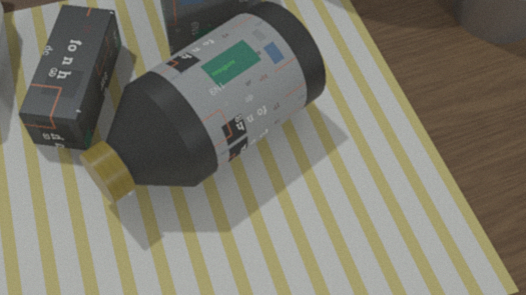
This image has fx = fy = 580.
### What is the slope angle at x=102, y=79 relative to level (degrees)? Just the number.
90

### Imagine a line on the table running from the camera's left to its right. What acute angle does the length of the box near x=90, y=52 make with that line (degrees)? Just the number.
84

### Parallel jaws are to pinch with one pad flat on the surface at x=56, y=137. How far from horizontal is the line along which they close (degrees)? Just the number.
0

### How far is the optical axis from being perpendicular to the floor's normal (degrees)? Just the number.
58

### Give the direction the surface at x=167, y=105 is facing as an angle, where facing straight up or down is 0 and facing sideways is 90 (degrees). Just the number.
11

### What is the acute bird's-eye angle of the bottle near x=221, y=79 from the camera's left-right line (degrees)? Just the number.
42

